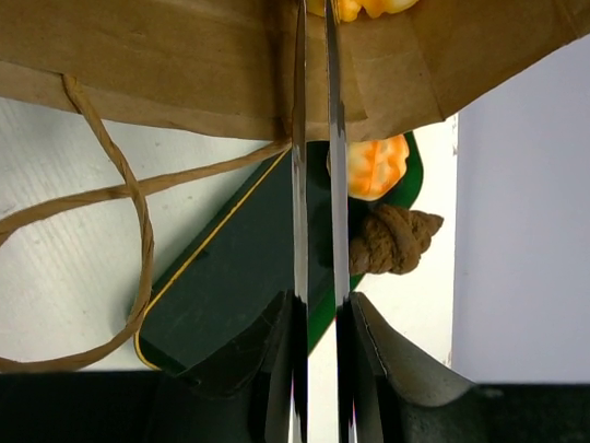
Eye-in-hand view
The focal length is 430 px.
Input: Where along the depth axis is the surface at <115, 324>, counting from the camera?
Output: That's 28.5 centimeters.
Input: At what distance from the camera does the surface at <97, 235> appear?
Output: About 26.1 centimeters from the camera.
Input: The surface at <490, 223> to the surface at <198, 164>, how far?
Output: Around 48.0 centimeters.
